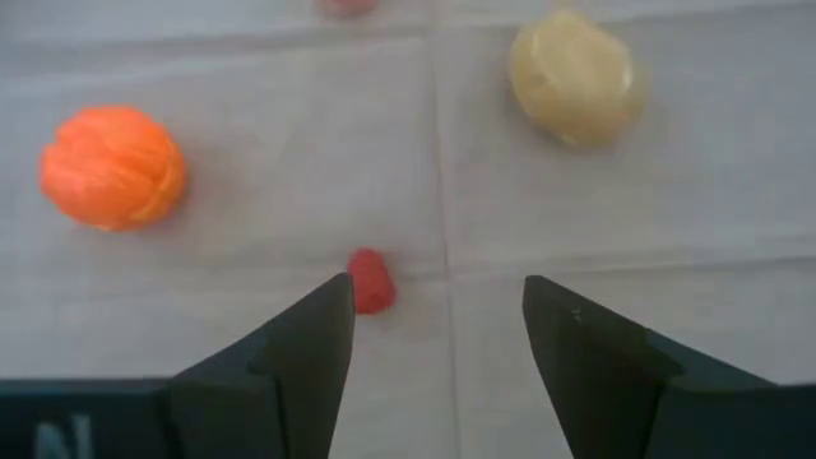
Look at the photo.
Query: How far off is the small red berry at (371, 281) from whoever took this picture?
Result: approx. 166 mm
Query: Is the small red berry at (371, 281) sitting left or right of the fingertips?
Result: left
